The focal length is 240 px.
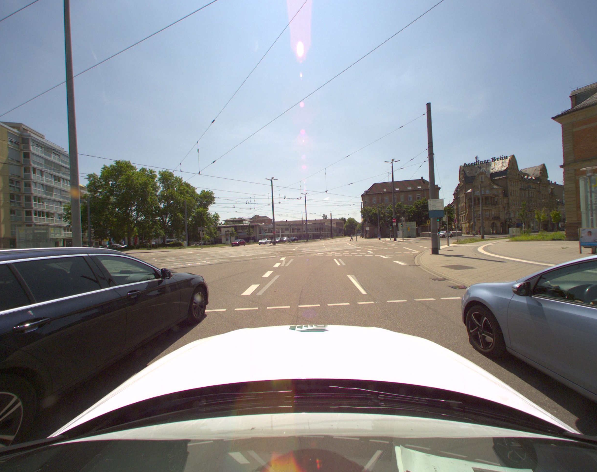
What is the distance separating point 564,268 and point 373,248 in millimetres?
20686

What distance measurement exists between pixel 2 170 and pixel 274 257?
5673 centimetres

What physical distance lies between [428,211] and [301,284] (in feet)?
41.0

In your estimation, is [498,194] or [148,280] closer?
[148,280]

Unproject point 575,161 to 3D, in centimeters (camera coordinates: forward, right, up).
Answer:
(1934, 2359, 627)

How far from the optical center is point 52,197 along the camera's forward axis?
5140 cm

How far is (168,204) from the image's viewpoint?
6664 centimetres

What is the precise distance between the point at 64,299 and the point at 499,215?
3768 inches

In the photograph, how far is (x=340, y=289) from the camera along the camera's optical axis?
6.80 m

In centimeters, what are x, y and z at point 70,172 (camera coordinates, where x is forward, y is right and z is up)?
(840, -787, 217)

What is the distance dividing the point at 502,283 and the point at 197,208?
7624cm

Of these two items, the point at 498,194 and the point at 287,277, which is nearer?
the point at 287,277

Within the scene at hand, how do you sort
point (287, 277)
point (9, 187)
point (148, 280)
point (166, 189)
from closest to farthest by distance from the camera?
point (148, 280)
point (287, 277)
point (9, 187)
point (166, 189)

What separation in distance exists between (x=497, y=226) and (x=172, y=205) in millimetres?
97611

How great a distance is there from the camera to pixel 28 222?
46.2 metres

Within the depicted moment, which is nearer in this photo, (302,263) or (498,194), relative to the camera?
(302,263)

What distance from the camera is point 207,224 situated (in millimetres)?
72232

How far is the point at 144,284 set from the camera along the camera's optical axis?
3133 millimetres

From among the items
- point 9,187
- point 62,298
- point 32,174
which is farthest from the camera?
point 32,174

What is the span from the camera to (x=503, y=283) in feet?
9.67

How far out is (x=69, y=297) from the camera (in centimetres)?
223

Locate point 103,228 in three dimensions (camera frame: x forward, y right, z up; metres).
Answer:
(47.23, -37.89, 1.45)

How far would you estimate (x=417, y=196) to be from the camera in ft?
257
